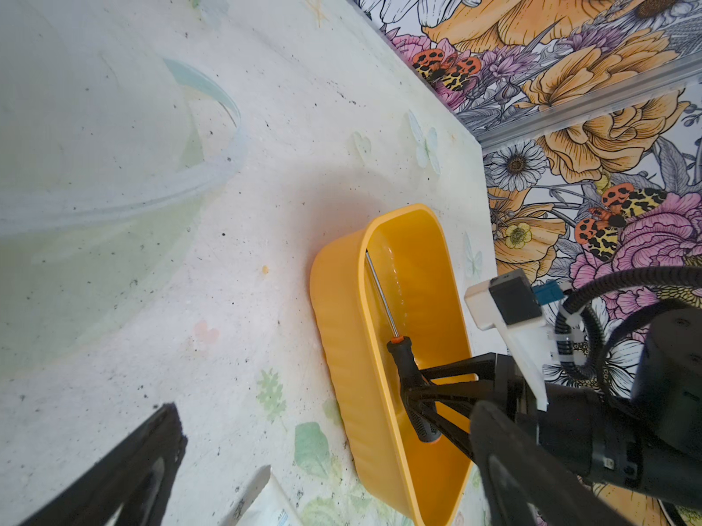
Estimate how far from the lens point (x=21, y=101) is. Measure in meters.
The depth is 0.123 m.

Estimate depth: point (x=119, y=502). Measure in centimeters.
It's about 6.6 cm away.

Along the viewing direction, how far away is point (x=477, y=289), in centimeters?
About 25.1 cm from the camera.

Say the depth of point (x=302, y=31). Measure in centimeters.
Roughly 28.4 cm.

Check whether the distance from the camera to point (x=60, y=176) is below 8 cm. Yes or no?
No.

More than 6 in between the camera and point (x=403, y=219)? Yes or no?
Yes.

